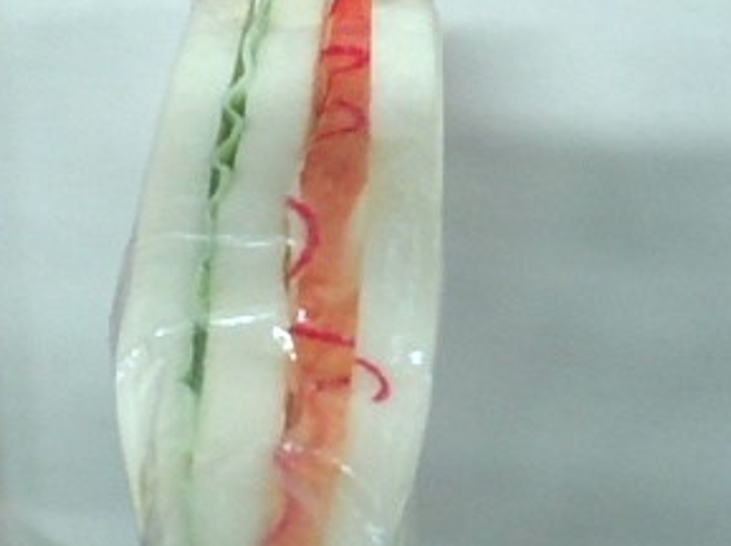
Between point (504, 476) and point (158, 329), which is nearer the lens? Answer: point (158, 329)
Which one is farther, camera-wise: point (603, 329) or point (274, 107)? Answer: point (603, 329)
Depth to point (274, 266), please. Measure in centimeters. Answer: 14.1 cm
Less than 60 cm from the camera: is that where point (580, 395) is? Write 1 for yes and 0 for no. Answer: 1
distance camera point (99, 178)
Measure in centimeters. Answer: 28.5 cm
